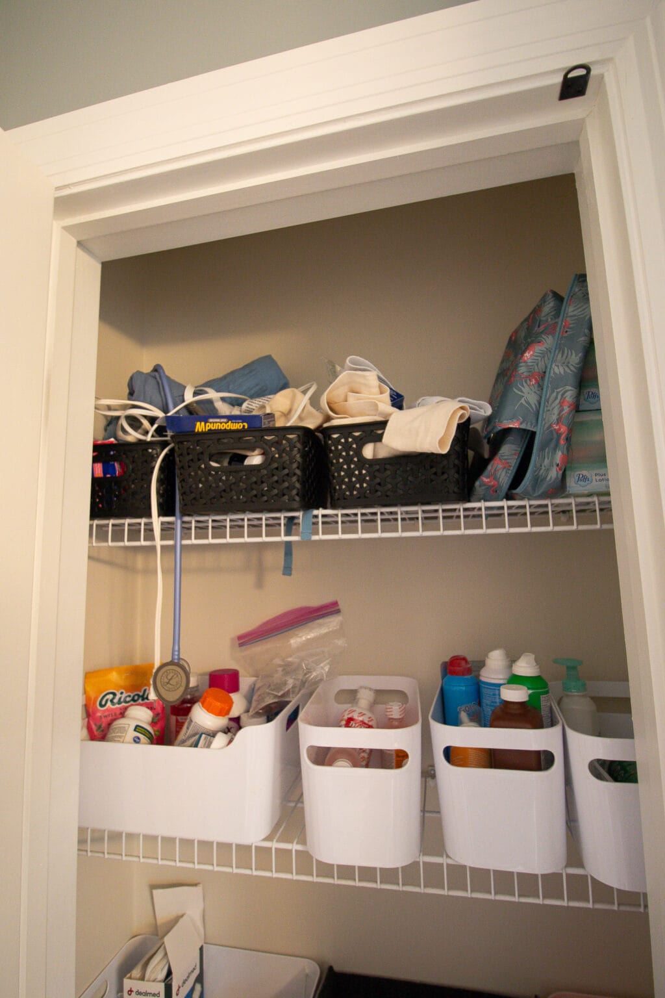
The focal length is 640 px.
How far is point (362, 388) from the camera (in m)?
0.996
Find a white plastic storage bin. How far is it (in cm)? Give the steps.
Pixel: (193, 782)
Endpoints: (79, 800), (298, 768)
Size in the image = sqrt((298 - 79)^2 + (800 - 768)^2) = 221 px
Real size ≈ 32.9 cm
Depth = focal length * real size / size in the image = 640 * 32.9 / 221 = 95.3 cm
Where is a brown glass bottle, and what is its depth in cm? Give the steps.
Pixel: (515, 718)
Endpoints: (514, 683), (517, 768)
Size in the image = sqrt((517 - 514)^2 + (768 - 683)^2) = 85 px
Real size ≈ 11.8 cm
Depth = focal length * real size / size in the image = 640 * 11.8 / 85 = 88.8 cm
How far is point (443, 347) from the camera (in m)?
1.297
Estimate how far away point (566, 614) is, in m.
1.189
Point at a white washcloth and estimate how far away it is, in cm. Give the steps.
Pixel: (421, 430)
Endpoints: (363, 452), (467, 411)
Size in the image = sqrt((467 - 363)^2 + (452 - 411)^2) = 112 px
Real size ≈ 15.6 cm
Depth = focal length * real size / size in the image = 640 * 15.6 / 112 = 89.1 cm
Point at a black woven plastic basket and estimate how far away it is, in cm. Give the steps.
Pixel: (251, 482)
Endpoints: (178, 472), (325, 468)
Size in the image = sqrt((325 - 178)^2 + (472 - 468)^2) = 147 px
Real size ≈ 23.4 cm
Depth = focal length * real size / size in the image = 640 * 23.4 / 147 = 101.9 cm
